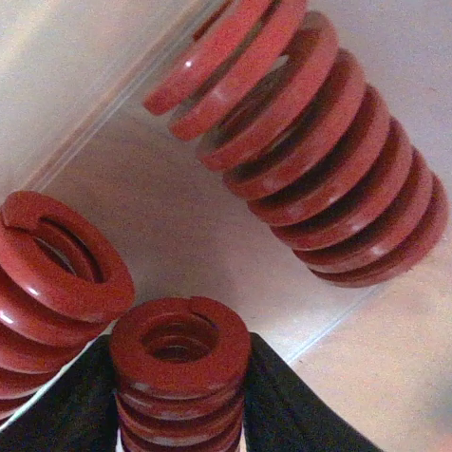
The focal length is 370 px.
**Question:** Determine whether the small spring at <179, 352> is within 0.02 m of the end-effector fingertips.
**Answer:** Yes.

